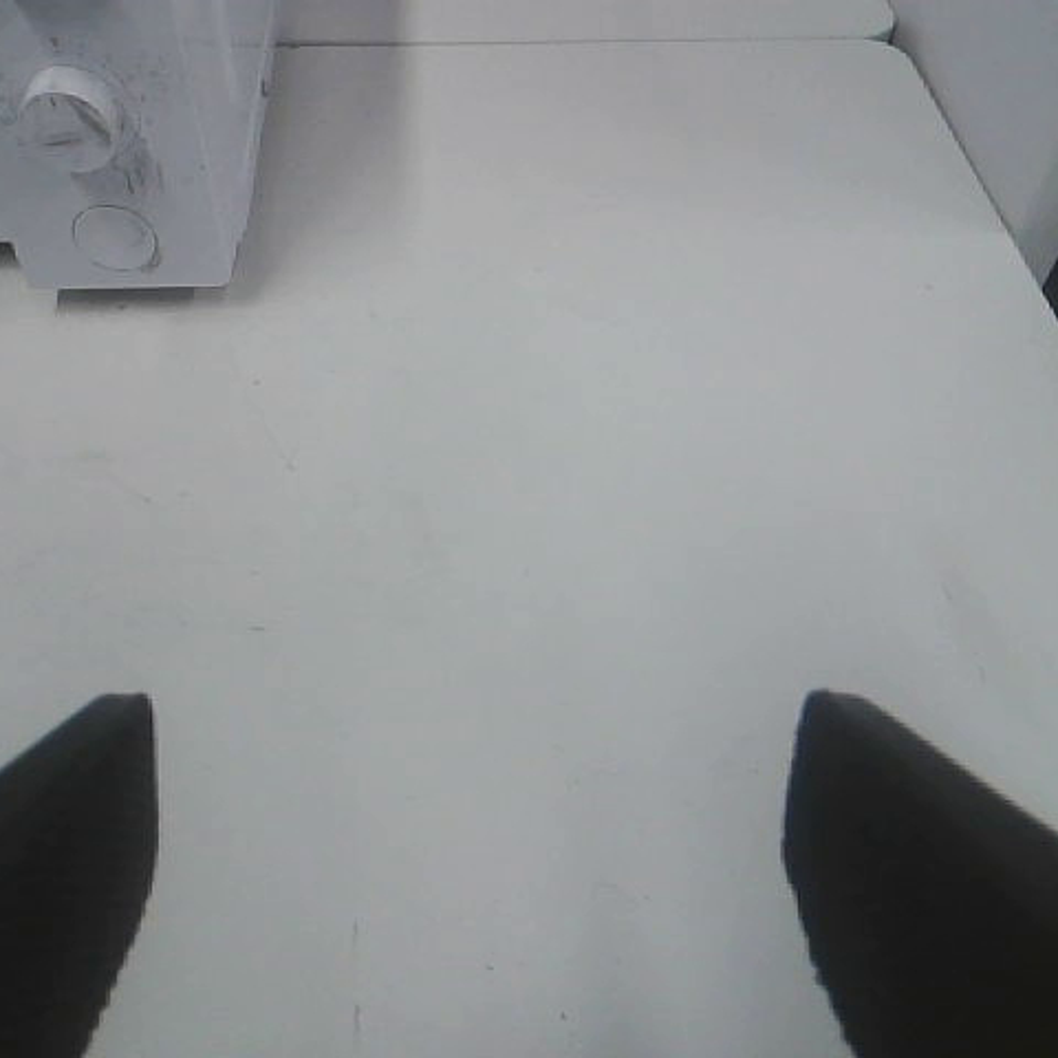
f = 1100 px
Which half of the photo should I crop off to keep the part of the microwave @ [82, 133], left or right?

right

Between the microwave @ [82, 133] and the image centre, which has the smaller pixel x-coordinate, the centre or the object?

the object

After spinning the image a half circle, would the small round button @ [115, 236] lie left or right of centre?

right

